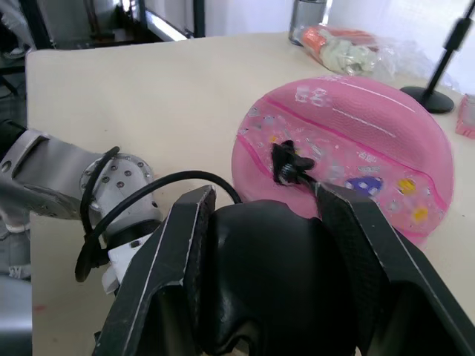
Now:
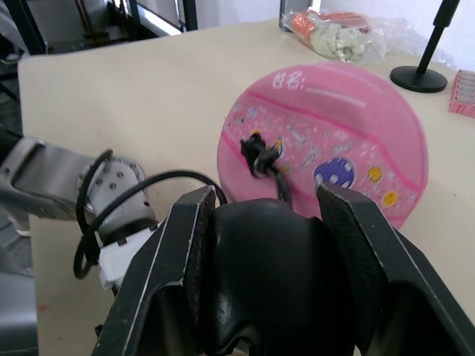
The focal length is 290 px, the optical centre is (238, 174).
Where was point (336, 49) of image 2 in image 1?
[346, 65]
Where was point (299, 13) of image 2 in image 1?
[310, 28]
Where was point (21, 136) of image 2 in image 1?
[26, 129]
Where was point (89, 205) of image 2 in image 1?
[94, 203]
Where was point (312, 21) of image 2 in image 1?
[323, 36]
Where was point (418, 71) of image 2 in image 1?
[425, 92]
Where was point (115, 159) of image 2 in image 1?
[122, 157]
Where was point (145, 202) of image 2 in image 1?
[153, 203]
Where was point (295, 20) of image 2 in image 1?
[307, 34]
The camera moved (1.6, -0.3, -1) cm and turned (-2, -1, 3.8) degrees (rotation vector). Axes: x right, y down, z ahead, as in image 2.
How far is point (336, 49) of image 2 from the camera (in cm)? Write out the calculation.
Match in image 1: (346, 65)
Lens distortion: small
Without the rotation = (346, 65) rotated by (2, 1, -3.8) degrees = (345, 45)
Shift in x = 345 - 336 = 9 px, too small to triangulate
Depth ~ 62.5 cm
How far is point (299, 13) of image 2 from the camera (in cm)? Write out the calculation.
Match in image 1: (310, 28)
Lens distortion: small
Without the rotation = (310, 28) rotated by (2, 1, -3.8) degrees = (306, 10)
Shift in x = 306 - 299 = 7 px, too small to triangulate
Depth ~ 70.5 cm
